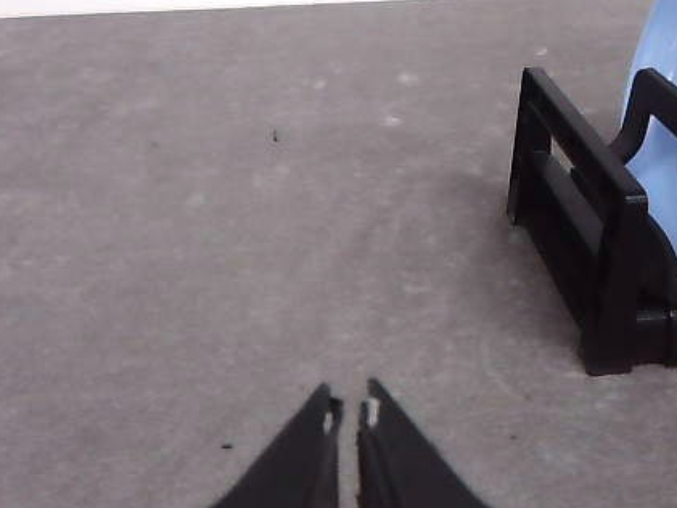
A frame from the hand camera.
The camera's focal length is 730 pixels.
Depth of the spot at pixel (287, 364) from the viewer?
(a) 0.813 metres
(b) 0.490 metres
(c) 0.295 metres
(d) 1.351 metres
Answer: (c)
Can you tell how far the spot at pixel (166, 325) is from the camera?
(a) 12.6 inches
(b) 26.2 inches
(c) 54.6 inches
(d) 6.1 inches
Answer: (a)
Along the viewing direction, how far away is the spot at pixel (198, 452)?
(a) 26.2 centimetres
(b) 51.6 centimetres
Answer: (a)
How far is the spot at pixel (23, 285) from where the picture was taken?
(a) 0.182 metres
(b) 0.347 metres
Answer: (b)
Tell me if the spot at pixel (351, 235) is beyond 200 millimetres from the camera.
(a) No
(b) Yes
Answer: (b)
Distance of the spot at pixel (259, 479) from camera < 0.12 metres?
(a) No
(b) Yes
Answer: (b)
